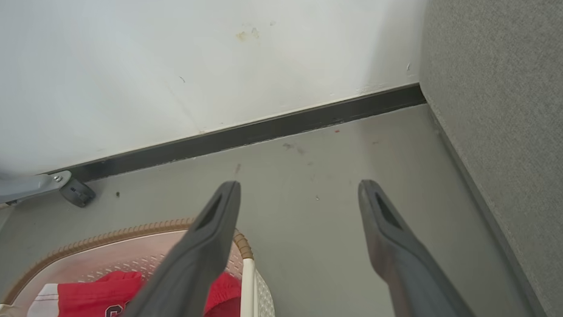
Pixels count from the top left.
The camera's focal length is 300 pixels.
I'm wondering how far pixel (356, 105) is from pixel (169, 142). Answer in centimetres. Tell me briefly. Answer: The vector from pixel (169, 142) to pixel (356, 105) has a length of 36.7 cm.
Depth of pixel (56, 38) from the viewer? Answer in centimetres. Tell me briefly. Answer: Pixel (56, 38) lies at roughly 45.5 cm from the camera.
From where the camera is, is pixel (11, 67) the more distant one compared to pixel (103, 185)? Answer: no
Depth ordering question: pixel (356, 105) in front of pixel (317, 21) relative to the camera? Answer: no
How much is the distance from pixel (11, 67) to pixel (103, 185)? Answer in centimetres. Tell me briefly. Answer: The direct distance between pixel (11, 67) and pixel (103, 185) works out to 26.6 cm.
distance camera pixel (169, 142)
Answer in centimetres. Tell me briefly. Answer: Pixel (169, 142) sits 60.7 cm from the camera.
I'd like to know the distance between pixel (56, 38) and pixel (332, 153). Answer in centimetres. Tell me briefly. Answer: The distance of pixel (56, 38) from pixel (332, 153) is about 44.8 cm.
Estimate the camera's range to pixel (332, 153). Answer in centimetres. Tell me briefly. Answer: Seen from the camera, pixel (332, 153) lies at a depth of 52.0 cm.
